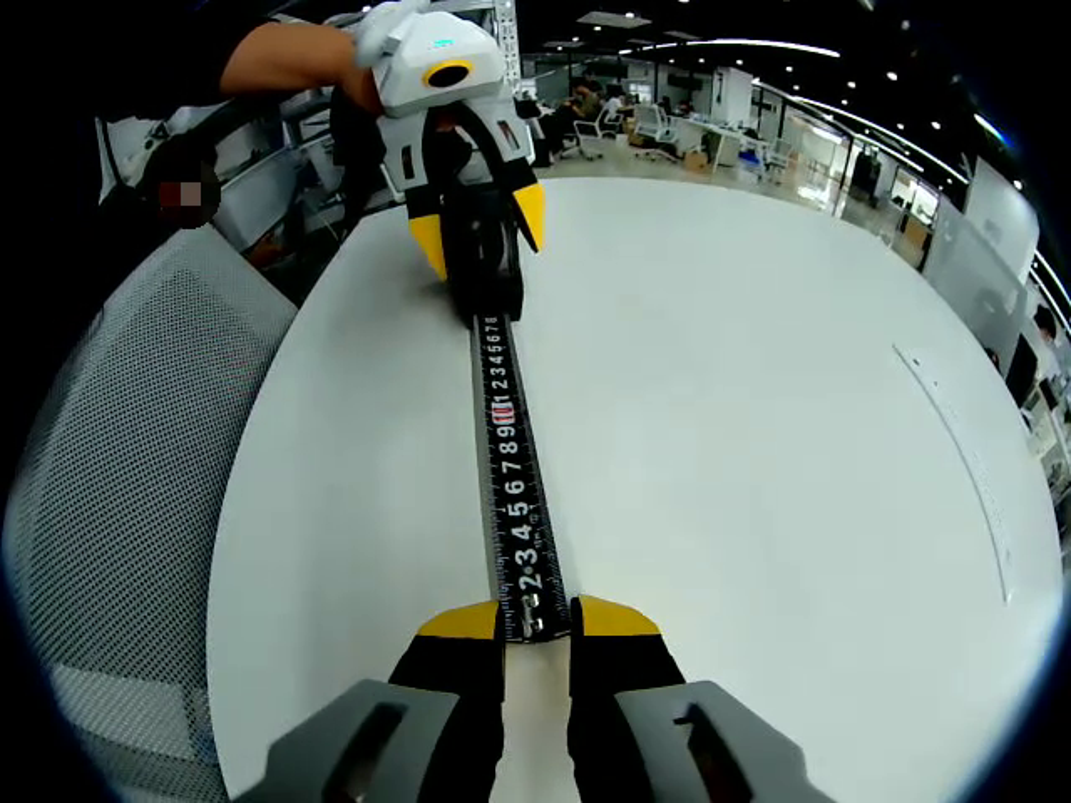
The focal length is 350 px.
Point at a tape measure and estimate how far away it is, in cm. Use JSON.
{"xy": [532, 601], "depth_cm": 11.3}
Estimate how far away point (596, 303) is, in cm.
23.1
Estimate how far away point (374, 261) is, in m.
0.315
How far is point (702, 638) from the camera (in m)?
0.113
